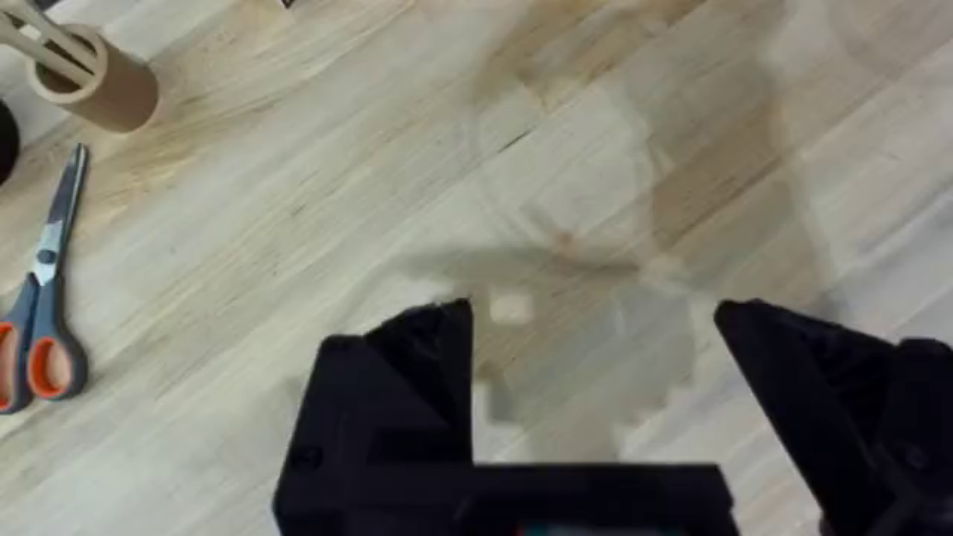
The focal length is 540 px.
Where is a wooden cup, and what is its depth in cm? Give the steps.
Position in the image: (116, 99)
Endpoints: (74, 112), (117, 50)
Apparent size = √((117 − 74)² + (112 − 50)²) = 75 px
Actual size ≈ 5.4 cm
Depth = focal length × actual size ÷ apparent size = 540 × 5.4 ÷ 75 = 38.9 cm
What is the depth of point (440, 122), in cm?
42.3
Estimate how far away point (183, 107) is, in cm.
43.2
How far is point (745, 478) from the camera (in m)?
0.391
